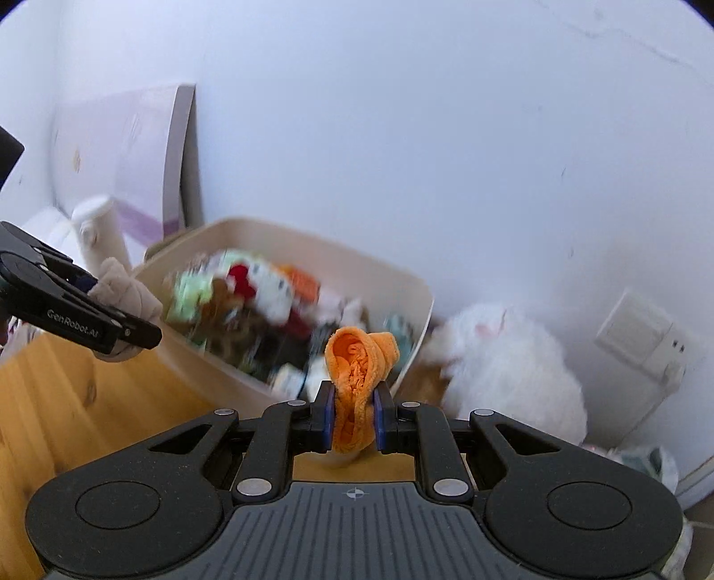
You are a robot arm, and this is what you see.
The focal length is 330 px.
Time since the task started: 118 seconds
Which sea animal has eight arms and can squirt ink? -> An octopus
Along the viewing direction, how far away is the point at (x=377, y=64)? Tell me briefly. -> 321 mm, roughly.
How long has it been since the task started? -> It has been 118 seconds since the task started.
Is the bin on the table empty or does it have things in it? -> It has things in it
Under 670 mm from the camera, the point at (x=425, y=165)? -> Yes
For this image, determine the depth of the white plush toy at (x=509, y=375). Tell me briefly. -> The white plush toy at (x=509, y=375) sits about 245 mm away.
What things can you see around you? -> I can see a bin of mixed soft items, an orange cloth item, a fluffy white item, a wall outlet, a wooden table and another robot gripper.
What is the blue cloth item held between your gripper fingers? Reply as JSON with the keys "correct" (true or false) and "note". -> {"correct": false, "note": "The cloth item between the gripper fingers is orange, not blue."}
